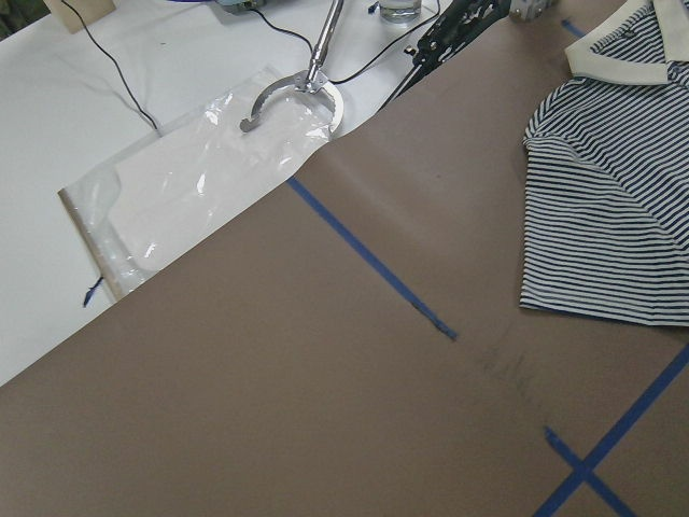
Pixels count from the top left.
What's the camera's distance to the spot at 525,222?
around 51.3cm
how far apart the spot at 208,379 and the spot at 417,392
around 19.4cm
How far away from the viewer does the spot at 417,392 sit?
around 44.6cm
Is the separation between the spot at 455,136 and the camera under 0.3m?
no
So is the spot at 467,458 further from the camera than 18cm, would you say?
yes
